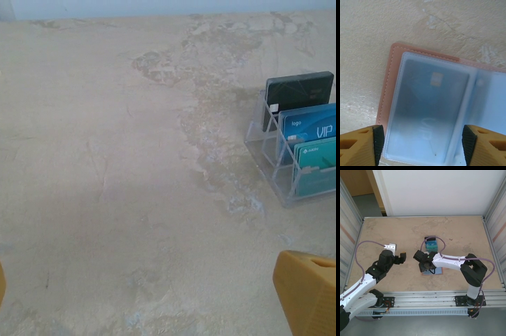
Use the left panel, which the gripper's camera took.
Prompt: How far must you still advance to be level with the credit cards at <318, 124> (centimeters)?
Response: around 22.1 centimetres

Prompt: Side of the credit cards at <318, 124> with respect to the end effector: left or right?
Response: right

